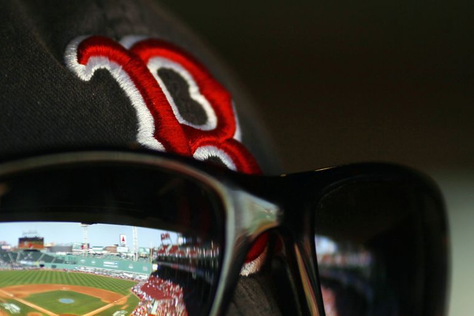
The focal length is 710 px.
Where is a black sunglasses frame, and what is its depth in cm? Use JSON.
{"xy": [295, 257], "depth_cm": 16.6}
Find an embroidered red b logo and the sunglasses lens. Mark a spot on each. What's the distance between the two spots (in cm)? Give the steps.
Embroidered red b logo: at (162, 106), depth: about 15.4 cm
Sunglasses lens: at (82, 259), depth: about 14.6 cm
Difference in the image plane: about 3.6 cm
Depth difference = 15.4 - 14.6 = 0.8 cm
Total distance = sqrt(difference in the image plane^2 + depth difference^2) = sqrt(3.6^2 + 0.8^2) = 3.7 cm
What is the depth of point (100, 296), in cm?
14.7
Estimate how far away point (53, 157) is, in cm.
14.2
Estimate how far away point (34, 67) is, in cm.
14.9
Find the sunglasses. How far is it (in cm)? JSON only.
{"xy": [187, 261], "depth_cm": 15.2}
